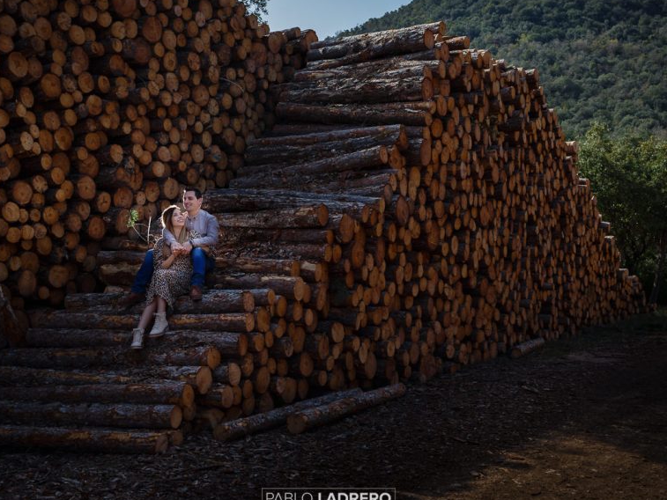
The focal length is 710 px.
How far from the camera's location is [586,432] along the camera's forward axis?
6075 millimetres

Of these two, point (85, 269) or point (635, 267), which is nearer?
point (85, 269)

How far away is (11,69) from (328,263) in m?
3.58

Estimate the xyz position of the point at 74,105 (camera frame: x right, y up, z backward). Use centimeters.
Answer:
(-273, 153, -741)

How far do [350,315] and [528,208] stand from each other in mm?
5002

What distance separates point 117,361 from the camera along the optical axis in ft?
19.8

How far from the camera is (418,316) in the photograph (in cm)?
849

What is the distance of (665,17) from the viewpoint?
41.6 meters

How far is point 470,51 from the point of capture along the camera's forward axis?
32.1 ft

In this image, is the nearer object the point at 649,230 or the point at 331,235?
the point at 331,235

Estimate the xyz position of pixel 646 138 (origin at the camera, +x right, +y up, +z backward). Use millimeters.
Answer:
(11674, 4162, -26412)

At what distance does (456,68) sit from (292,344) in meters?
4.79

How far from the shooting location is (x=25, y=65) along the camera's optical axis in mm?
6849

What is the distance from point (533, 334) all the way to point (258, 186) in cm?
542

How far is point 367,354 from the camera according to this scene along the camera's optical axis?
297 inches

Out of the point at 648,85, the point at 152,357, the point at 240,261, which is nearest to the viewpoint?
the point at 152,357

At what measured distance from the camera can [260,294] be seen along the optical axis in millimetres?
6302

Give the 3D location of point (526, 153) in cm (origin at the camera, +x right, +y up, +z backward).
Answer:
(308, 154, -1130)

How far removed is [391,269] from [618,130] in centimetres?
2665

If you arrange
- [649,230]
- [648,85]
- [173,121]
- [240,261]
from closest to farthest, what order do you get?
[240,261] → [173,121] → [649,230] → [648,85]

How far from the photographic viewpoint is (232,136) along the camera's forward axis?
30.7 feet

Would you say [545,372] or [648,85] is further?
[648,85]

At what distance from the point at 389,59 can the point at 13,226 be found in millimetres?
5388
